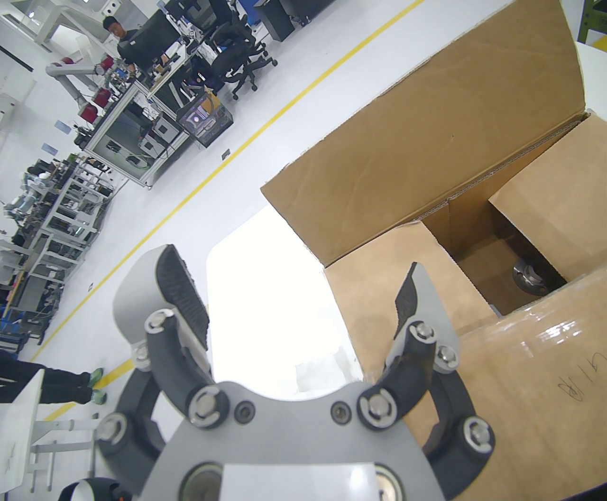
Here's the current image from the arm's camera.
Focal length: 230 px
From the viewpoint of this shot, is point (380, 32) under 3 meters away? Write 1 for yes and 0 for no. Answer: 1
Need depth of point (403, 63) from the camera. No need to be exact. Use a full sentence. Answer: In camera coordinates, point (403, 63) has a depth of 1.6 meters.
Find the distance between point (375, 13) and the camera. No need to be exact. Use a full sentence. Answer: The range from the camera to point (375, 13) is 2.0 meters.
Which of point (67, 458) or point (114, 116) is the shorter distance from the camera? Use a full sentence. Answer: In this photo, of point (67, 458) and point (114, 116), the one closer to the camera is point (67, 458).
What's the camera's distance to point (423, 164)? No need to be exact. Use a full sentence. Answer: The range from the camera to point (423, 164) is 0.2 meters.
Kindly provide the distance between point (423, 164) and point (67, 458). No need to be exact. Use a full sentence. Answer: distance from point (423, 164) to point (67, 458) is roughly 3.0 meters
